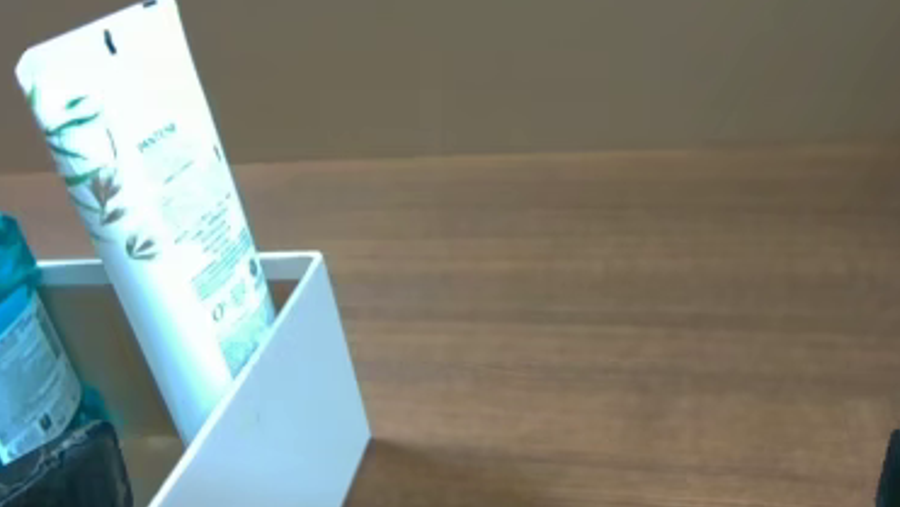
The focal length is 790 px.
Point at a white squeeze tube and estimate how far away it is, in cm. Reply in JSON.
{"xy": [107, 78], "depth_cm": 24.9}
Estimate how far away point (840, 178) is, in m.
0.541
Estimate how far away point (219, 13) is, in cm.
63.0
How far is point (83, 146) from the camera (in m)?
0.239
